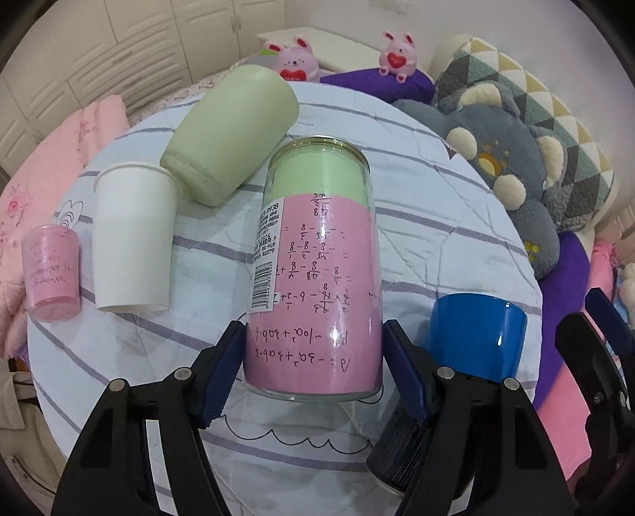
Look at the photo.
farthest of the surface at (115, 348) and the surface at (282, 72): The surface at (282, 72).
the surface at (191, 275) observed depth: 0.157 meters.
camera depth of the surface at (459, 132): 0.495 meters.
